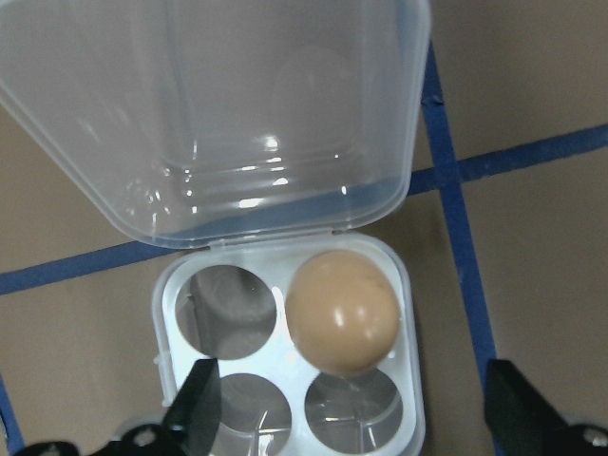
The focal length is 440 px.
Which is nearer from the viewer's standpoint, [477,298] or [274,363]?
[274,363]

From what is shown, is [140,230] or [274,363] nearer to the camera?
[274,363]

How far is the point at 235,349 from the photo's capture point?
194 millimetres

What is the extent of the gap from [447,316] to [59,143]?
19.1cm

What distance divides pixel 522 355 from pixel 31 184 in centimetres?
24.2

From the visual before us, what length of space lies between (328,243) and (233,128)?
68 mm

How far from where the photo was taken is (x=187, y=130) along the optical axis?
0.638ft

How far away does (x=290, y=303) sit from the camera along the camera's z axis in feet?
0.545

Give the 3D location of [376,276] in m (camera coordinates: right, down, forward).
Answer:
(0.025, 0.018, 0.159)

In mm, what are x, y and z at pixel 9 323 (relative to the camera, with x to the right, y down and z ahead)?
(-146, 46, 213)

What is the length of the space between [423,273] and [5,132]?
204 millimetres

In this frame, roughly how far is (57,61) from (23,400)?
164 millimetres

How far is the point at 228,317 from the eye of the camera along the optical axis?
0.197 meters

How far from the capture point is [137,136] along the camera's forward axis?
19.5cm

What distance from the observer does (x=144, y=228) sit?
20.3cm

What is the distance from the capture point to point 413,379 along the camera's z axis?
0.609ft

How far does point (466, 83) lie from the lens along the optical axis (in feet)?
0.632

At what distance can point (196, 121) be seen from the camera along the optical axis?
194 mm

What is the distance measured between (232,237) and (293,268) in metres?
0.033

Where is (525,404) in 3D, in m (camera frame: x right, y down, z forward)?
(0.055, 0.045, 0.112)
